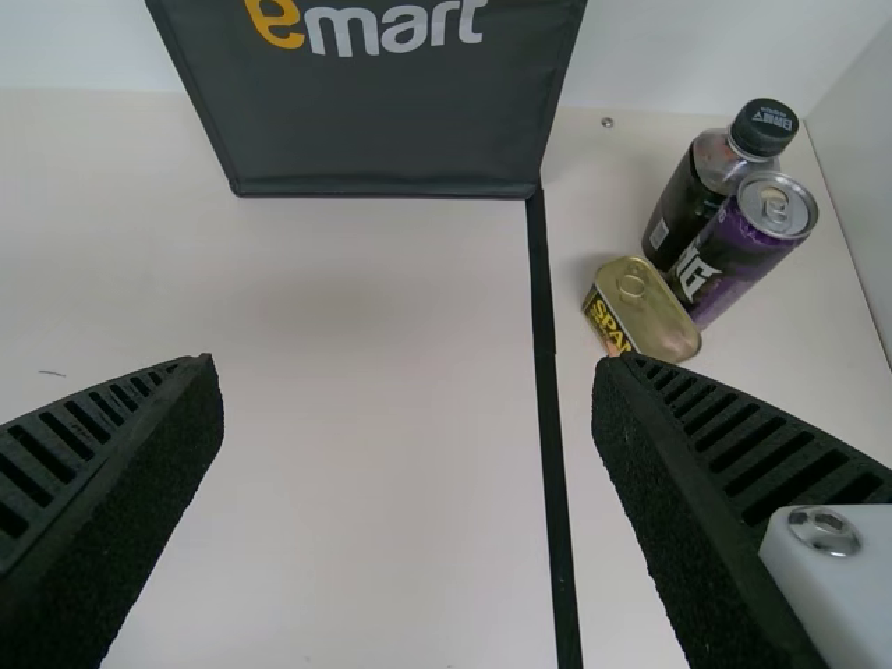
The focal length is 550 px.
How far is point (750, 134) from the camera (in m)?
0.37
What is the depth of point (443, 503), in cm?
41.4
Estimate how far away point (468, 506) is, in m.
0.41
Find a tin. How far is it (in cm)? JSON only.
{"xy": [644, 308], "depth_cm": 44.1}
